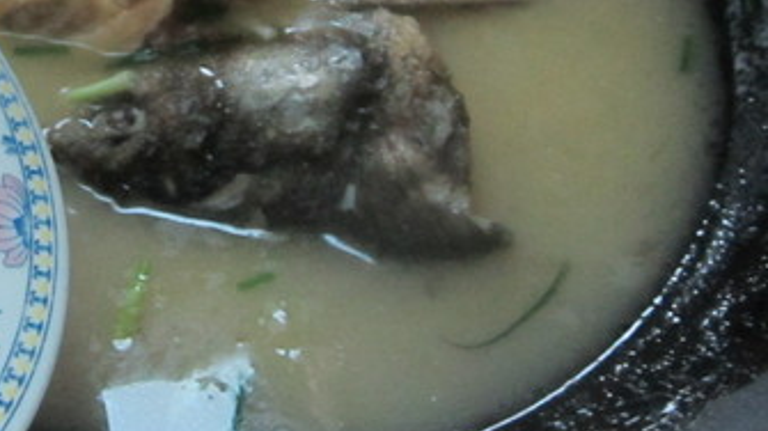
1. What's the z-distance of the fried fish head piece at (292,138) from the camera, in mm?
It's roughly 534 mm from the lens.
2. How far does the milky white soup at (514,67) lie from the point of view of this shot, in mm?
I'd estimate 577 mm.
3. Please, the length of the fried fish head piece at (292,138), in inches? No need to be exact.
Probably 4 in.
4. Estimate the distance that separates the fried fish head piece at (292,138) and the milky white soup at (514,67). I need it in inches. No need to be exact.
3 in
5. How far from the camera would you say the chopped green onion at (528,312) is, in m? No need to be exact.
Maybe 0.54 m.
